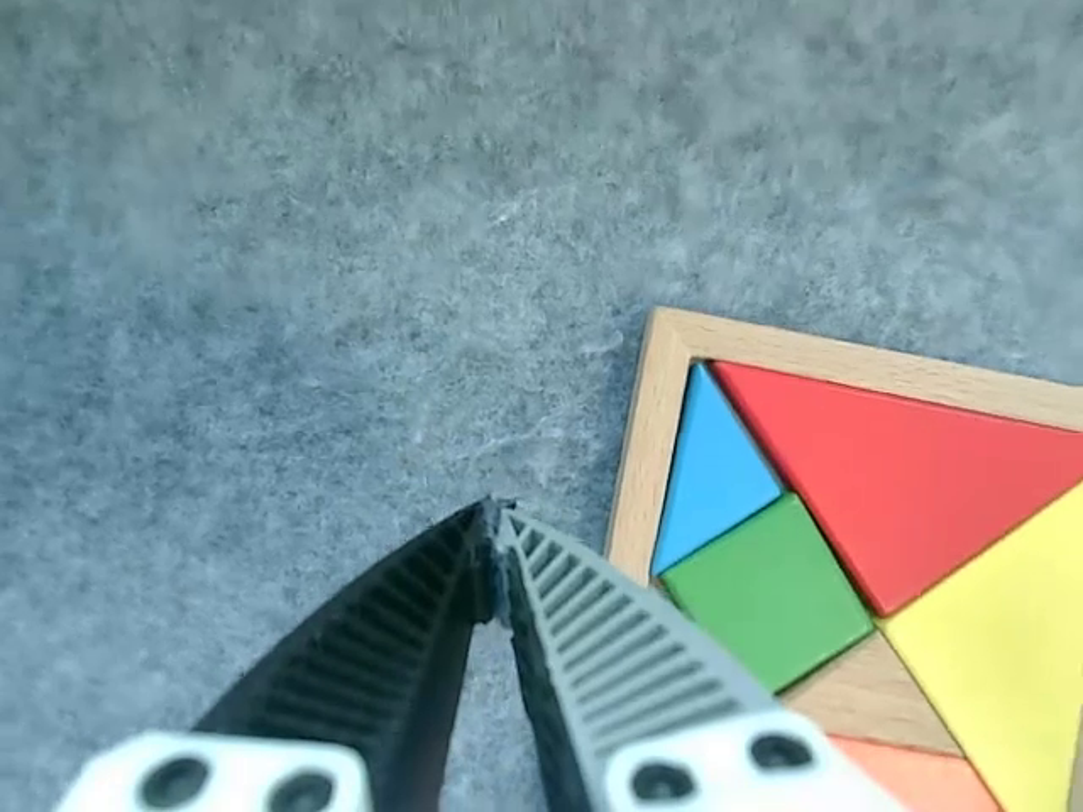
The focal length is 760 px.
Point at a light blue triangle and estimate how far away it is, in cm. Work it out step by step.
Pixel: (713, 474)
Edges: (673, 467), (782, 488)
Apparent size = sqrt((782 - 673)^2 + (488 - 467)^2) = 111 px
Real size: about 2.5 cm
Depth = focal length * real size / apparent size = 760 * 2.5 / 111 = 17.1 cm
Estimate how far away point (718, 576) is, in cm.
16.8
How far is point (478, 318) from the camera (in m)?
0.177
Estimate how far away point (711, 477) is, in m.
0.169
